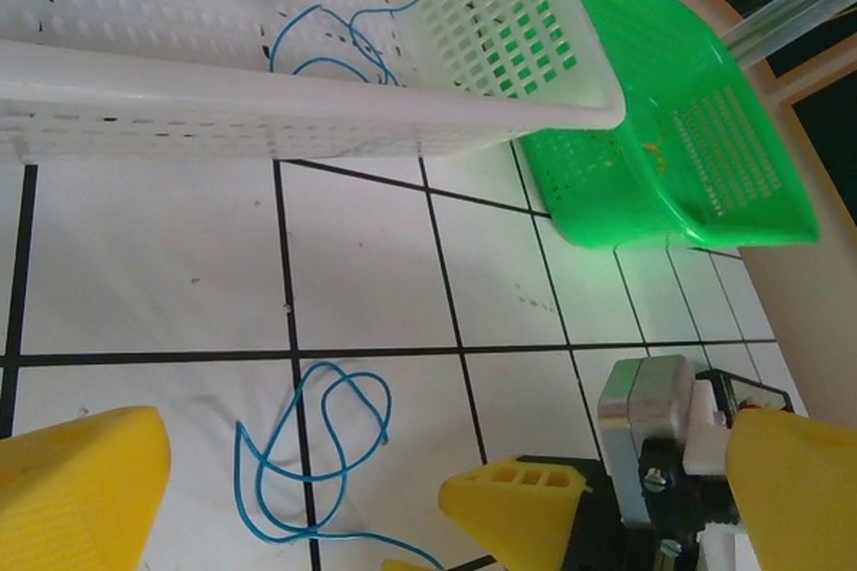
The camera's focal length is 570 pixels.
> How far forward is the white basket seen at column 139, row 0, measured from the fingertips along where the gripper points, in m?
0.217 m
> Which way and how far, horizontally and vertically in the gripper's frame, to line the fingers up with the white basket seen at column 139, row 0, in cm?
Left 14.4 cm, then up 5.1 cm
